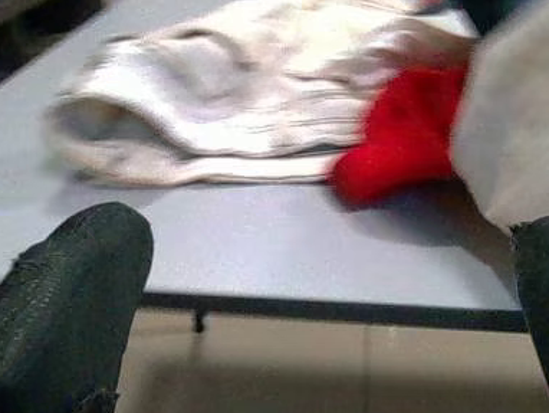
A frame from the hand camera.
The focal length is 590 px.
At which pixel can you see a red cloth, and how far away, in cm? Write N/A for anything that's not in the picture. -> (410, 135), 37 cm
Locate a cream cloth with one point. Write N/A for anything that's not in the picture. -> (234, 107)
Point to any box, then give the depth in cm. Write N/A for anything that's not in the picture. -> N/A
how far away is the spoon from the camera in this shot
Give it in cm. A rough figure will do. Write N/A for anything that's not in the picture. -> N/A
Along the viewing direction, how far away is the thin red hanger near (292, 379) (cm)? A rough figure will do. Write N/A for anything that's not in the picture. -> N/A
